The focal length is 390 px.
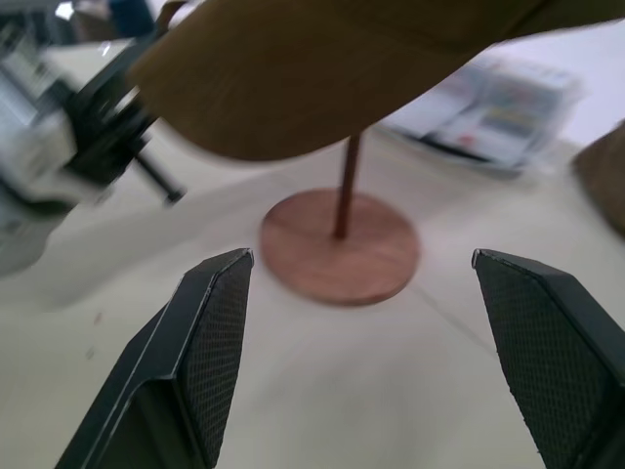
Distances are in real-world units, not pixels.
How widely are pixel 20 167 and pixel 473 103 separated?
56.2cm

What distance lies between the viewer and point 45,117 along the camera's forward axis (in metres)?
0.181

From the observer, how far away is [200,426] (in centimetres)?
6.3

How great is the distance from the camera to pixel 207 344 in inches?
2.62

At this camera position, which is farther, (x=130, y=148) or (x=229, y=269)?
(x=130, y=148)

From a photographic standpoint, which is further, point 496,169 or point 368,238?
point 496,169

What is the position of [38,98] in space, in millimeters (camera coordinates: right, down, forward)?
(-128, -64, 182)

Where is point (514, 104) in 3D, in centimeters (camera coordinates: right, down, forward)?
(29.0, -18.2, 53.8)

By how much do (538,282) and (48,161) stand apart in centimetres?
21.6

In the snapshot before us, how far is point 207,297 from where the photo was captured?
0.068 m

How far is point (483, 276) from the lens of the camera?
9.8cm

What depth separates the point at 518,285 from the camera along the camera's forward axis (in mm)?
80

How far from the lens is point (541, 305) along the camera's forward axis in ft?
0.234

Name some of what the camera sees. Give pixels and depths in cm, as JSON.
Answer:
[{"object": "thin pole", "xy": [344, 186], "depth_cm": 32.9}]

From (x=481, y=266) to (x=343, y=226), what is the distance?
254mm

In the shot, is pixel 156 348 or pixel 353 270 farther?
pixel 353 270

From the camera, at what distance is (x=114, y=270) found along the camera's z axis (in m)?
0.309

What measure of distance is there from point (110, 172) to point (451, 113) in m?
0.472
